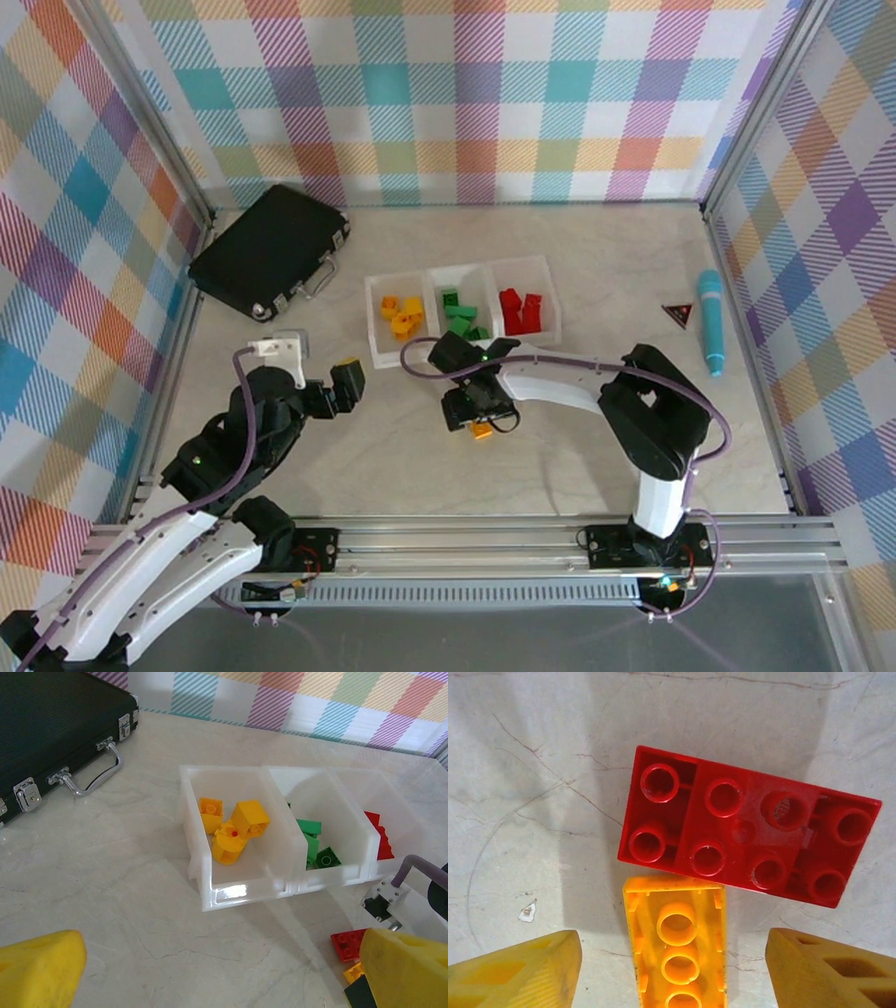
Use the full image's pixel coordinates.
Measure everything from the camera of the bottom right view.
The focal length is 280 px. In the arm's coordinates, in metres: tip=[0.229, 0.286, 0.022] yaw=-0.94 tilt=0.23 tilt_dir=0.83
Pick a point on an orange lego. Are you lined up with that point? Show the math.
Orange lego: pixel (676, 938)
Going straight down, the gripper lands at: (673, 944)
Gap right in the picture ≈ 0.001 m
Gap up in the picture ≈ 0.003 m
Picture right, in the arm's axes = (cos(yaw), sin(yaw)) = (cos(-0.94), sin(-0.94)) = (0.590, -0.808)
Picture up, in the arm's axes = (-sin(yaw), cos(yaw)) = (0.808, 0.590)
Move = gap right × picture right + gap up × picture up = 0.001 × (0.590, -0.808) + 0.003 × (0.808, 0.590) = (0.003, 0.001) m
Goal = tip + move = (0.229, 0.286) + (0.003, 0.001) = (0.232, 0.287) m
Distance to move = √(0.003² + 0.001²) = 0.003 m
Lined up (within 0.02 m)? 0.003 < 0.02, so yes
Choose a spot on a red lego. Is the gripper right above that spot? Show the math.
Red lego: pixel (746, 836)
Going straight down, the gripper lands at: (673, 944)
Gap right in the picture ≈ 0.019 m
Gap up in the picture ≈ 0.040 m
Picture right, in the arm's axes = (cos(yaw), sin(yaw)) = (cos(-0.94), sin(-0.94)) = (0.590, -0.808)
Picture up, in the arm's axes = (-sin(yaw), cos(yaw)) = (0.808, 0.590)
Move = gap right × picture right + gap up × picture up = 0.019 × (0.590, -0.808) + 0.040 × (0.808, 0.590) = (0.044, 0.008) m
Goal = tip + move = (0.229, 0.286) + (0.044, 0.008) = (0.273, 0.294) m
Distance to move = √(0.044² + 0.008²) = 0.045 m
Lined up (within 0.02 m)? 0.045 ≥ 0.02, so no
